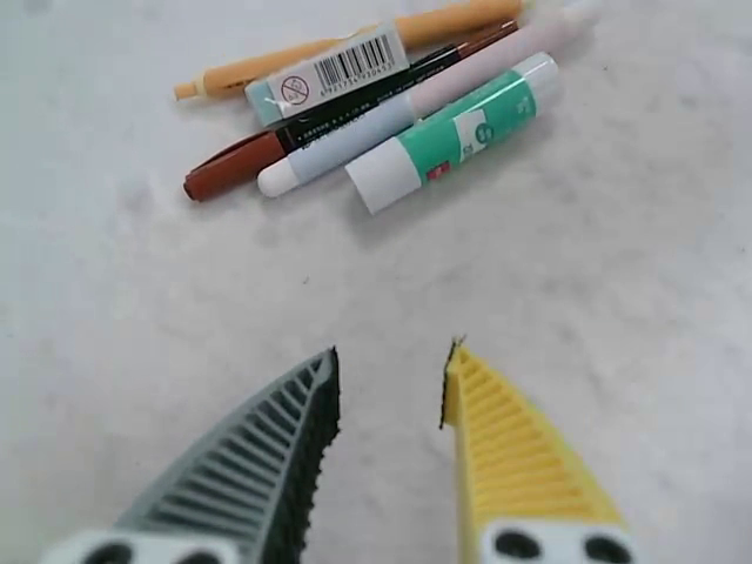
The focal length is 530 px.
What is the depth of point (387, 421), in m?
0.19
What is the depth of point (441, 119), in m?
0.19
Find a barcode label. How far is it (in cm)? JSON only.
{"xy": [335, 69], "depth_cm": 20.7}
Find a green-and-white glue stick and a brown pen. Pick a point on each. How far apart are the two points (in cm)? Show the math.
Green-and-white glue stick: pixel (458, 131), depth ~ 19.1 cm
Brown pen: pixel (236, 168), depth ~ 20.9 cm
Difference across the image ~ 8.5 cm
Depth difference = 20.9 - 19.1 = 1.8 cm
Distance = sqrt(difference across the image**2 + depth difference**2) = sqrt(8.5**2 + 1.8**2) = 8.7 cm
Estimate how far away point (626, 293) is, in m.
0.18
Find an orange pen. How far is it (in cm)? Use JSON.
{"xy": [441, 24], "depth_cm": 21.4}
